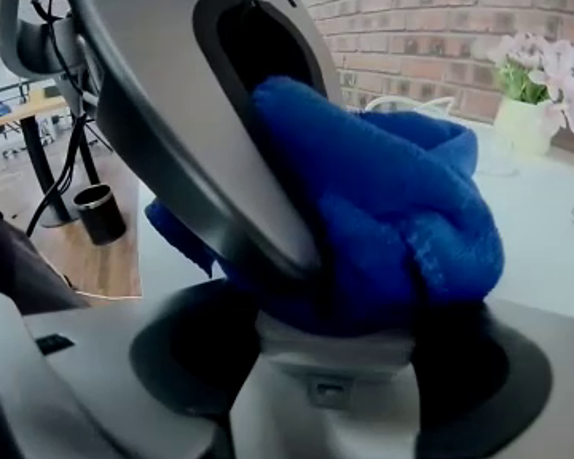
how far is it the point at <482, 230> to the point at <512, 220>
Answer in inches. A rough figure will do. roughly 6 in
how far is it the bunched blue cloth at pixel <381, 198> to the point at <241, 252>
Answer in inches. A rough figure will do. roughly 2 in
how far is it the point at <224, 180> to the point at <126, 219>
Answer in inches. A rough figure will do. roughly 69 in
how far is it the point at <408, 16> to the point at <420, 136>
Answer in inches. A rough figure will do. roughly 25 in
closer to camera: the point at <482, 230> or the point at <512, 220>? The point at <482, 230> is in front.
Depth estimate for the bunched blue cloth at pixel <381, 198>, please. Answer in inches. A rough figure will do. It's 3 in away.
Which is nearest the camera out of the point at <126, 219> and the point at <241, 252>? Closer: the point at <241, 252>
